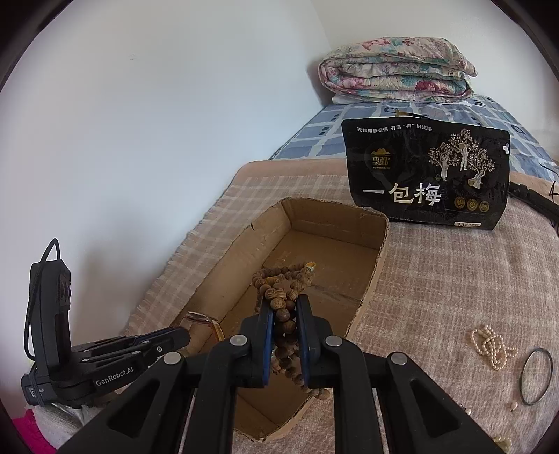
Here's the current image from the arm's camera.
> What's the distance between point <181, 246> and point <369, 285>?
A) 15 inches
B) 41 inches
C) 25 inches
A
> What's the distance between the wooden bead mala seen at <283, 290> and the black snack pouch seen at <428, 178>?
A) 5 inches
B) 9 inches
B
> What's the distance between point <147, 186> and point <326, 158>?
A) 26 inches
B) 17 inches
B
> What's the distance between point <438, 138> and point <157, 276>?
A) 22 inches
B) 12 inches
A
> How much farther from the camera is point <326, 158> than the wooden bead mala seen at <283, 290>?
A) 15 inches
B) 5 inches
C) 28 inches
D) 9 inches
A
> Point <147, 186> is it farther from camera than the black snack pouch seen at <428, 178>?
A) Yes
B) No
A
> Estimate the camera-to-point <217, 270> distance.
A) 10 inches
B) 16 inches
A
